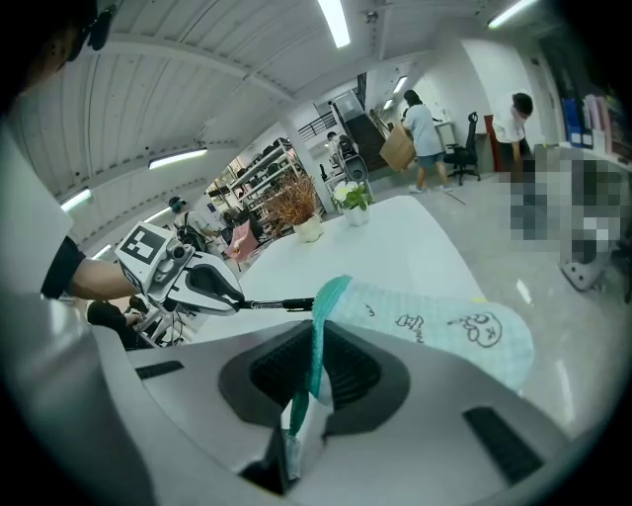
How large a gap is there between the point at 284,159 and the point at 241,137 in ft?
5.07

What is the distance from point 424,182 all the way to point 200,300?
138.00 inches

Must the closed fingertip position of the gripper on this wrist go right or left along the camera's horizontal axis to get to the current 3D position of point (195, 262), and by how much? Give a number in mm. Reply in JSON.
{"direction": "left", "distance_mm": 186}

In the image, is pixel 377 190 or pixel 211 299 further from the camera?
pixel 377 190

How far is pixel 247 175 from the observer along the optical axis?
3373mm

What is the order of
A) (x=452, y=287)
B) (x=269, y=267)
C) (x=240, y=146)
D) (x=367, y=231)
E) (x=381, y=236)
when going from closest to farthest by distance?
(x=452, y=287), (x=381, y=236), (x=367, y=231), (x=269, y=267), (x=240, y=146)

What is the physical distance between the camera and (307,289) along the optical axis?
33.9cm

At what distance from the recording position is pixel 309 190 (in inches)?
18.54

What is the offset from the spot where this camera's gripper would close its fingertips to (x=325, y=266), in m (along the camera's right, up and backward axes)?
(0.025, 0.010, -0.276)

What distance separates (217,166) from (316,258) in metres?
5.23

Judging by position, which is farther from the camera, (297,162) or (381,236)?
(297,162)

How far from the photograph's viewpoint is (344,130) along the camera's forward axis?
14.548 feet

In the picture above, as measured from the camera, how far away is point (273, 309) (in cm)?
32.9

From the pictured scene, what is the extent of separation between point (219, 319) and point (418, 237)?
0.59 meters

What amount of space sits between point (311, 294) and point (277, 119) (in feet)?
12.91

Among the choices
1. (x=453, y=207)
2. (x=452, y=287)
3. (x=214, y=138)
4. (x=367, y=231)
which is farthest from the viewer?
(x=214, y=138)

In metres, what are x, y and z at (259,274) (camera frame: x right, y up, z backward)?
(-0.223, -0.093, -0.539)

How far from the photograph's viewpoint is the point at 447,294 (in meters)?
0.17

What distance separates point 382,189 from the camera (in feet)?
10.47

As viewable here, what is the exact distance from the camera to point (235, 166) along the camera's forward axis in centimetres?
470.6

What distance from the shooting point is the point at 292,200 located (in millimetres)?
464

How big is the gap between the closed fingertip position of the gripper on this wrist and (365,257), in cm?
25.9

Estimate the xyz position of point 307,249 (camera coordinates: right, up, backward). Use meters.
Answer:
(-0.037, 0.001, -0.518)

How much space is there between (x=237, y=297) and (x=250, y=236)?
10.411ft

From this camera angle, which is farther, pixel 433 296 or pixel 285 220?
pixel 285 220

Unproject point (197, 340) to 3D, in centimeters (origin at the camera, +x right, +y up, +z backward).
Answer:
(-37.5, -28.3, -34.9)

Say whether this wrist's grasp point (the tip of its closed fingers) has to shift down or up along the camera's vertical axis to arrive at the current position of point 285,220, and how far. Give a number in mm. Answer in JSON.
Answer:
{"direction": "up", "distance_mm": 146}
